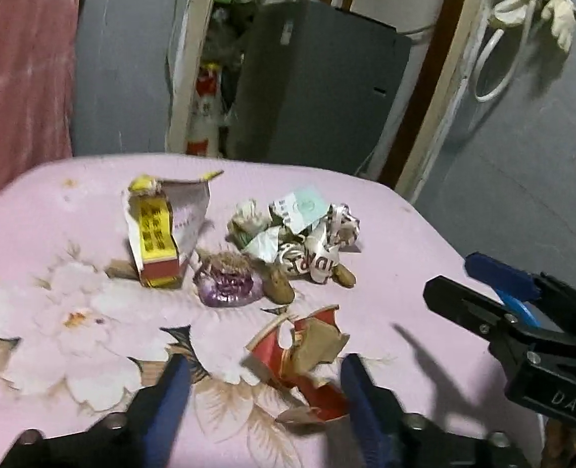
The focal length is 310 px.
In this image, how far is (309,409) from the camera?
0.104 meters

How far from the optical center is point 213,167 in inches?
11.94

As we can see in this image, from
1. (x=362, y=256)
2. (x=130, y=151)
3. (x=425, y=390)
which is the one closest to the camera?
(x=425, y=390)

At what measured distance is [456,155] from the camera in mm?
903

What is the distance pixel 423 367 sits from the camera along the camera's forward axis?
0.150 meters

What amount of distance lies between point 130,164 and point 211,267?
16.7 cm

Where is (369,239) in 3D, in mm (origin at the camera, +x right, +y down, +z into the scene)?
(71, 4, 262)

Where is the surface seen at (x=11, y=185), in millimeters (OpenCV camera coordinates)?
(-252, -59, 200)

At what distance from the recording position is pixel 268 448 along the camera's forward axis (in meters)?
0.094

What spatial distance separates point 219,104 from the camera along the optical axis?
1.455 m

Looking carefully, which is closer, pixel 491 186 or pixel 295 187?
pixel 295 187

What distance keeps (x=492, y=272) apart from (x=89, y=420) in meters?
0.240

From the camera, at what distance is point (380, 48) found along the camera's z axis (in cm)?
100.7

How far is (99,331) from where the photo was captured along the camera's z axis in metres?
0.115

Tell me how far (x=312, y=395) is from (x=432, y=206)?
3.420ft

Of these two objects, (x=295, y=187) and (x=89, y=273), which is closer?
(x=89, y=273)

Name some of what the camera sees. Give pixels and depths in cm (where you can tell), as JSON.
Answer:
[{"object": "pink tablecloth", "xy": [8, 421]}, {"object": "torn red wrapper", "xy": [301, 363], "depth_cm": 11.2}]

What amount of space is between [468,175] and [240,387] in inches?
39.19
